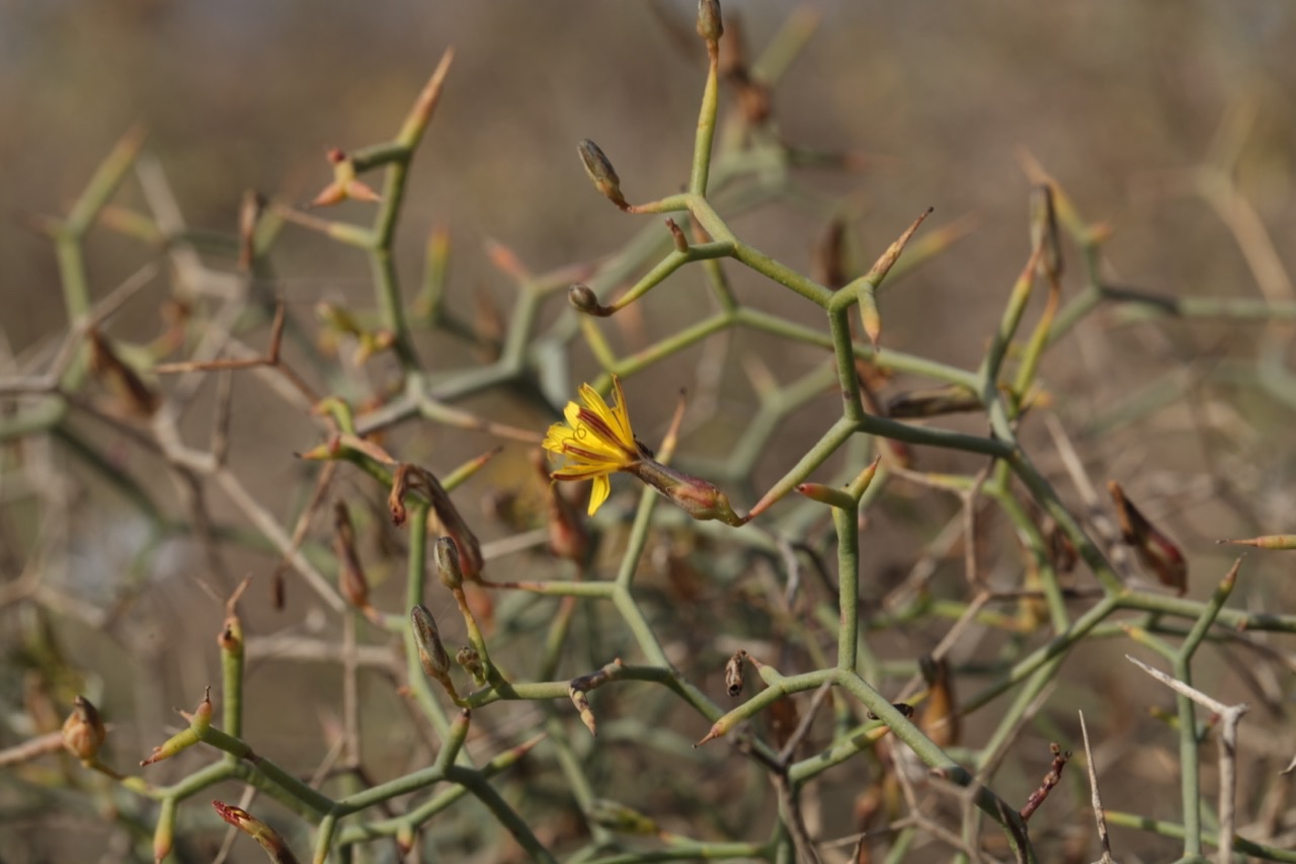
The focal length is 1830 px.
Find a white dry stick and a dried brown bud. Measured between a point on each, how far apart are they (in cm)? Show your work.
White dry stick: at (1096, 797), depth ≈ 17.9 cm
Dried brown bud: at (561, 519), depth ≈ 23.8 cm
Offset in the image plane ≈ 6.0 cm
Depth offset = 23.8 - 17.9 = 5.9 cm
Straight-line distance = √(offset in the image plane² + depth offset²) = √(6.0² + 5.9²) = 8.4 cm
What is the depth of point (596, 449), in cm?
19.3
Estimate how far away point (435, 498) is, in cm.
21.7
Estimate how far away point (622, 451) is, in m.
0.192
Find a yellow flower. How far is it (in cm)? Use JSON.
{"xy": [595, 442], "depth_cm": 19.3}
